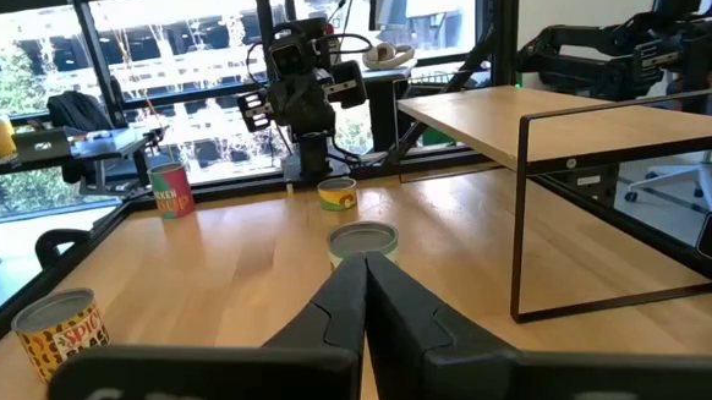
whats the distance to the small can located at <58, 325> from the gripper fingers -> About 336 millimetres
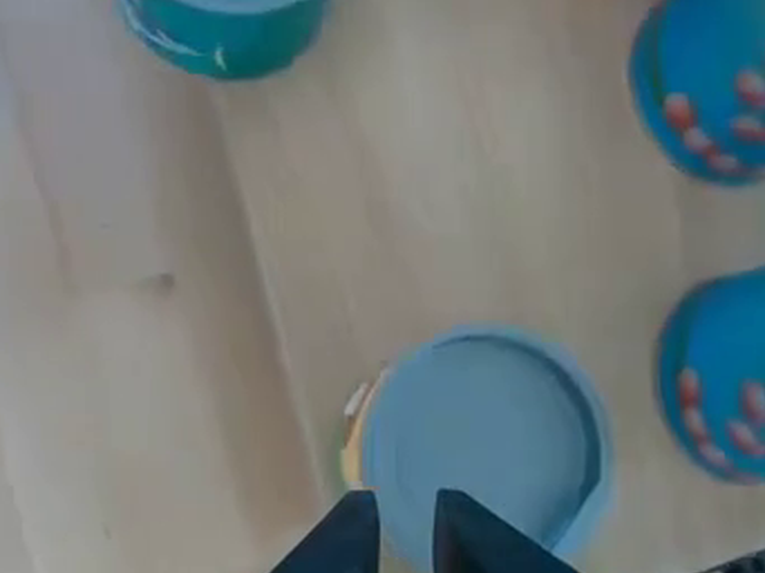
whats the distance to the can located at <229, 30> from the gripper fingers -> About 139 millimetres
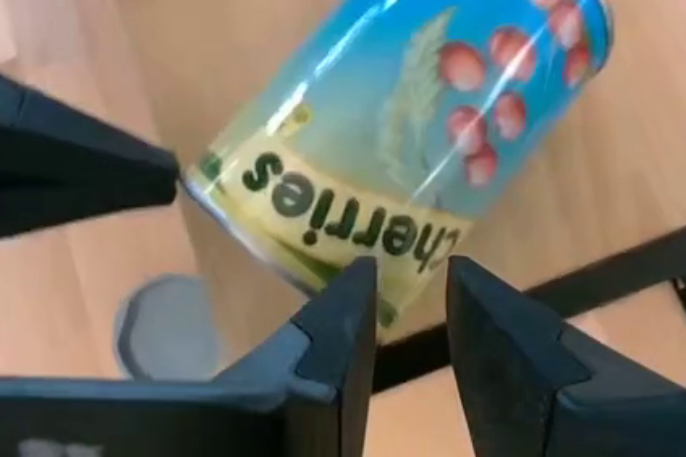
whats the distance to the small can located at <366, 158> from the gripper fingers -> About 27 millimetres
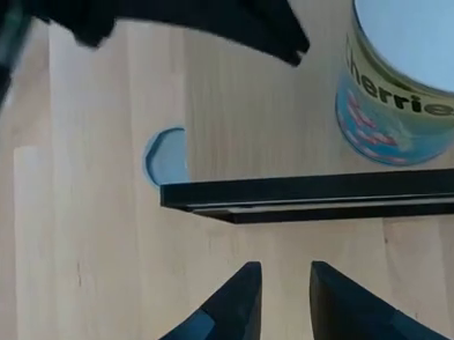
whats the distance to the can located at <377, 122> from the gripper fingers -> About 81 millimetres
